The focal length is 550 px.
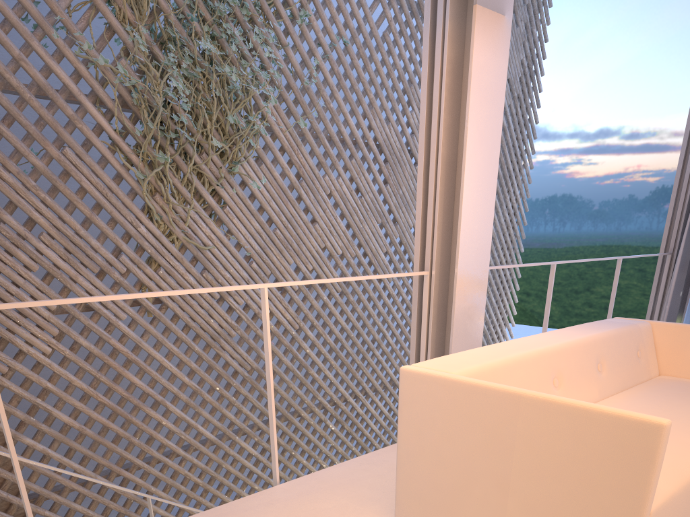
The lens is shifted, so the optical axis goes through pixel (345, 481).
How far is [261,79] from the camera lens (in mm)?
2647

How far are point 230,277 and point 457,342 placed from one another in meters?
1.63

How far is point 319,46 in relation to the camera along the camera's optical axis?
289 cm

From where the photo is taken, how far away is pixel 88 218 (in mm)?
2243

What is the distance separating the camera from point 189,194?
252cm

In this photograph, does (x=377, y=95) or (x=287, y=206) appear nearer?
(x=287, y=206)

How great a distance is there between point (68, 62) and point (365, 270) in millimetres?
2071

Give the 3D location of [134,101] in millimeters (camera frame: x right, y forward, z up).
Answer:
(-846, 2227, 1525)

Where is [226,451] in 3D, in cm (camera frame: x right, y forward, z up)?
(-66, 309, 17)

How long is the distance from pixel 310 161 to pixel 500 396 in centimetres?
264

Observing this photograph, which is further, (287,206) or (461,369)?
(287,206)

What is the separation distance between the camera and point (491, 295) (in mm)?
4888

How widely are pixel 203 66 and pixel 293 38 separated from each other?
1.97 ft

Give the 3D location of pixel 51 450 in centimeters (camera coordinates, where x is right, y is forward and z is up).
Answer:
(-125, 237, 13)

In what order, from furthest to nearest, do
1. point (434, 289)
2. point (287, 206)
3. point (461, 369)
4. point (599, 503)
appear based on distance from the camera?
point (287, 206), point (434, 289), point (461, 369), point (599, 503)

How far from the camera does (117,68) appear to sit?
222 centimetres

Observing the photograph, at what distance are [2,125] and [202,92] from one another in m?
0.86

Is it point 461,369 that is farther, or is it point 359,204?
point 359,204

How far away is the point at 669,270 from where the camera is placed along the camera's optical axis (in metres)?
2.76

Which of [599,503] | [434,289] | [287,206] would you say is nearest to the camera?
[599,503]

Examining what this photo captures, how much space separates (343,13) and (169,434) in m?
2.40

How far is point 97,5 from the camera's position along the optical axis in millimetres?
2067

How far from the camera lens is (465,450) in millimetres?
1026
